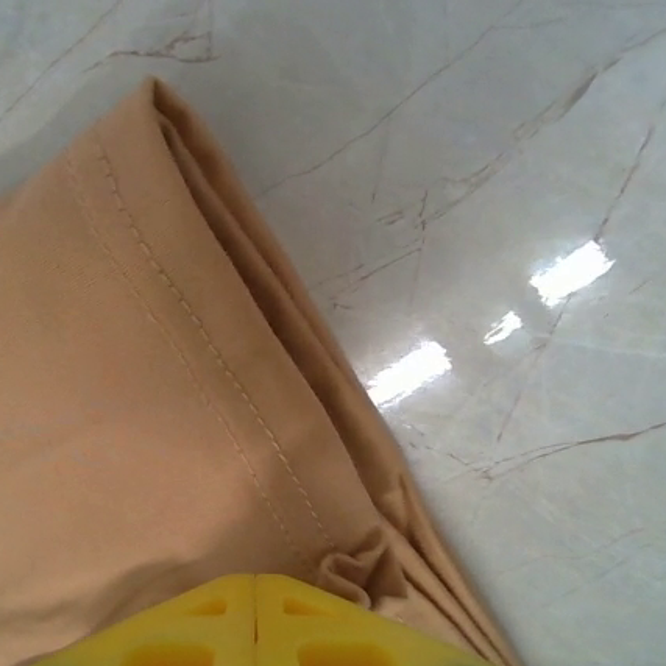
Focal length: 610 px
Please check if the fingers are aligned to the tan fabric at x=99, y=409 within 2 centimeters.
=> nope
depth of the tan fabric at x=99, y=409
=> Depth: 12.3 centimeters.
